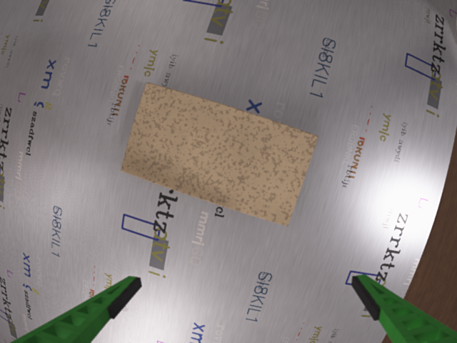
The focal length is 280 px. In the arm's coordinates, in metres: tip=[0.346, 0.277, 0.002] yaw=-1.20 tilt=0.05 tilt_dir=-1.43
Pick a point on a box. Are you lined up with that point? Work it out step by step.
Box: pixel (218, 153)
Going straight down, the gripper lands at: (246, 227)
Error right in the image ≈ -0.017 m
Error up in the image ≈ 0.059 m
Image right, in the arm's axes = (cos(yaw), sin(yaw)) = (cos(-1.20), sin(-1.20)) = (0.362, -0.932)
Image up, in the arm's axes = (-sin(yaw), cos(yaw)) = (0.932, 0.362)
Move = error right · image right + error up · image up = -0.017 · (0.362, -0.932) + 0.059 · (0.932, 0.362) = (0.049, 0.037) m
Target = tip + move = (0.346, 0.277) + (0.049, 0.037) = (0.395, 0.314) m
Length of the move = √(0.049² + 0.037²) = 0.061 m
Lined up (within 0.02 m)? 0.061 ≥ 0.02, so no
